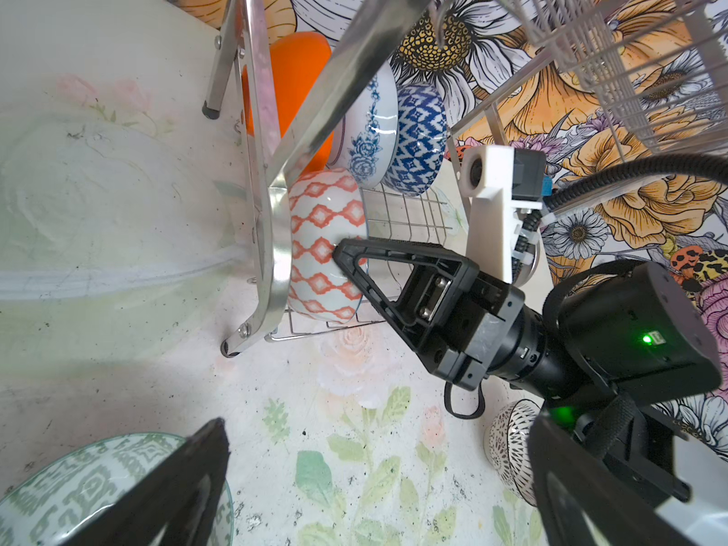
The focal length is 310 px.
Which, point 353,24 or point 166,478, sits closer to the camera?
point 166,478

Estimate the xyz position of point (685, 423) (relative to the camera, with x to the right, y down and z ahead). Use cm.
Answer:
(61.0, 26.6, 55.5)

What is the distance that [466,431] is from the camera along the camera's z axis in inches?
16.27

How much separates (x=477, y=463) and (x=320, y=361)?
0.867ft

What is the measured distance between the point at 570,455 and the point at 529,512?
50.0cm

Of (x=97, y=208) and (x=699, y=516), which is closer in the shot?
(x=699, y=516)

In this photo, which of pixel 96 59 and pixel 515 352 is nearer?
pixel 515 352

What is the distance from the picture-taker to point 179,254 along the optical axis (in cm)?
27.5

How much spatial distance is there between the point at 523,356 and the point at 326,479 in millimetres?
210

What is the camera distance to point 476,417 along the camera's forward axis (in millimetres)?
425

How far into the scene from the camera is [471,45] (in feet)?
1.306

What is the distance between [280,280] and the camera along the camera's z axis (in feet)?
0.558

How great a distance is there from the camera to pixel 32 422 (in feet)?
0.671

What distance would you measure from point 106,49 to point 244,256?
8.29 inches

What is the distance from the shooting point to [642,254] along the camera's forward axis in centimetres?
63.2

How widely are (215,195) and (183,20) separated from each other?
0.644 feet

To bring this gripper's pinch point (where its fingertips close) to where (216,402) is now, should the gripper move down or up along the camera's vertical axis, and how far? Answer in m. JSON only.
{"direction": "down", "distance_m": 0.051}

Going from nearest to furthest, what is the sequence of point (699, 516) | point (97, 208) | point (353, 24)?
point (353, 24)
point (699, 516)
point (97, 208)

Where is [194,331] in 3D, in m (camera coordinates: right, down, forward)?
(-0.140, 0.045, 0.266)

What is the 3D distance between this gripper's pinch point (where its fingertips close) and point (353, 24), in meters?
0.125

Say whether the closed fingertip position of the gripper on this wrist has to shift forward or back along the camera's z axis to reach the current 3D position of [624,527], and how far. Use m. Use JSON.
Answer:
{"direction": "back", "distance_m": 0.036}

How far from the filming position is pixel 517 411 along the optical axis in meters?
0.389

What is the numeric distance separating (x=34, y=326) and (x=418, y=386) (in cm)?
34.9

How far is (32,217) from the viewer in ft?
0.748

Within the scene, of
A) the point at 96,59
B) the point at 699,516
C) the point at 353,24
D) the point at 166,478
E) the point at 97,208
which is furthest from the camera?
the point at 96,59

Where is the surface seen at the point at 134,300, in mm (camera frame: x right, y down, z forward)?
(-177, 19, 249)

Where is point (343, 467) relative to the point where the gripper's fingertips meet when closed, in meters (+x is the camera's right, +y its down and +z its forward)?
(-0.023, 0.129, 0.210)
